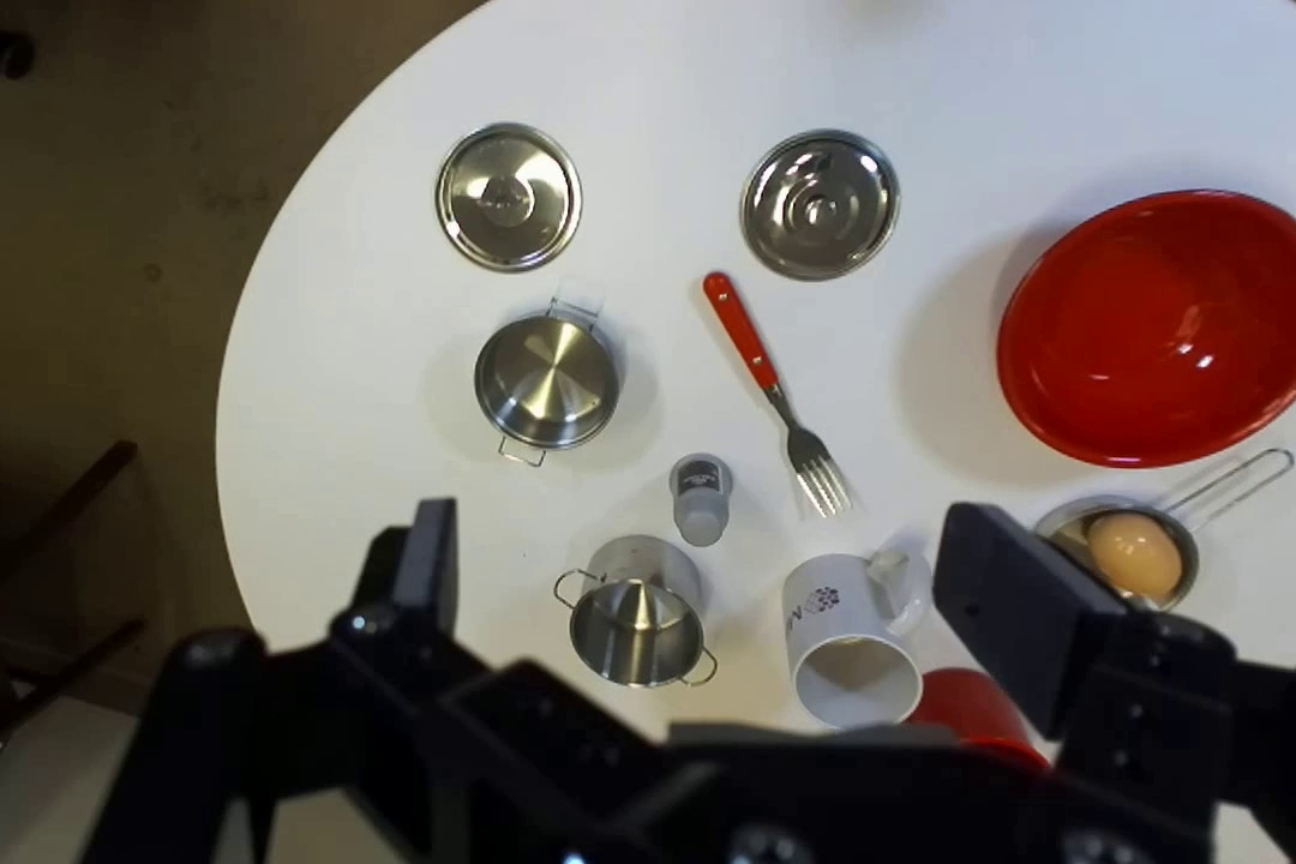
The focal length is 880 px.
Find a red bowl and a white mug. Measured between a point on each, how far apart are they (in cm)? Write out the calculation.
Red bowl: at (1116, 348), depth: about 53.9 cm
White mug: at (844, 618), depth: about 56.5 cm
Gap across the image: about 23.2 cm
Depth gap = 56.5 - 53.9 = 2.6 cm
Distance = sqrt(gap across the image^2 + depth gap^2) = sqrt(23.2^2 + 2.6^2) = 23.3 cm
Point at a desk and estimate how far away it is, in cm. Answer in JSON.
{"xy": [335, 360], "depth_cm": 67.6}
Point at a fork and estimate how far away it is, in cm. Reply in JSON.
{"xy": [766, 369], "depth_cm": 58.3}
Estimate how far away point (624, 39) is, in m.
0.535
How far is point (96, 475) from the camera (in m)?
1.778
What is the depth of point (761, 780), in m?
0.090
